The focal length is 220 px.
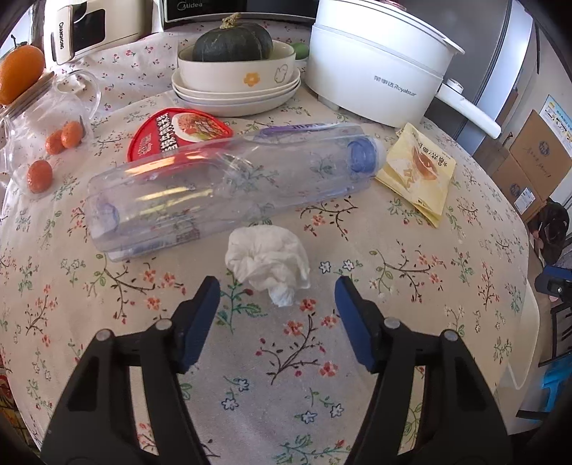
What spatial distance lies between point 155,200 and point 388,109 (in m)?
0.292

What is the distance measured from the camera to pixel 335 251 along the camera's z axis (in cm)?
15.8

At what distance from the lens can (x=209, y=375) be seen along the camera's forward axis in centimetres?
10.1

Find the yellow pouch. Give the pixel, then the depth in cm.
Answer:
(418, 172), 21.1 cm

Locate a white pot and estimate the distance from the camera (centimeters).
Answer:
[379,61], 18.9 centimeters

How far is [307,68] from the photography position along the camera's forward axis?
278mm

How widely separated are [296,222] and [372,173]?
0.262 feet

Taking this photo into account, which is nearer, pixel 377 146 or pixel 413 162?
pixel 377 146

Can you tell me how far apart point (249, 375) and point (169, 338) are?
0.211ft

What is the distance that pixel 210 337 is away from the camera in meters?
0.115

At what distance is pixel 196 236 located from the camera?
0.145 metres

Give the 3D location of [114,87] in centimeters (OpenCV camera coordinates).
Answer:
(-28.9, -24.5, 25.1)

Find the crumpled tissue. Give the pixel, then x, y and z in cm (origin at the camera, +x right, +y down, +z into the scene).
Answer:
(268,261), at (-0.4, 1.8, 11.1)

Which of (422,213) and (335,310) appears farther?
(422,213)

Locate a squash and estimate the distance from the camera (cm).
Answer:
[232, 41], 17.5 cm

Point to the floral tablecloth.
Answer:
(411,258)

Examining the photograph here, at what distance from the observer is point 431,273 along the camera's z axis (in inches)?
6.00

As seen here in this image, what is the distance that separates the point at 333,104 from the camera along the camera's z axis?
27.6 centimetres

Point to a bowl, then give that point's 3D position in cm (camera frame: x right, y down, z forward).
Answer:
(236, 73), at (-4.1, -15.5, 18.4)

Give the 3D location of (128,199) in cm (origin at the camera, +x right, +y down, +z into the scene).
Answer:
(-8.8, -1.5, 10.8)

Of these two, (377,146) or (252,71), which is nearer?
(377,146)

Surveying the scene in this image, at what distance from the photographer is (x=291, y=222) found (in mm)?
168

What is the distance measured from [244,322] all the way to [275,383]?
43mm
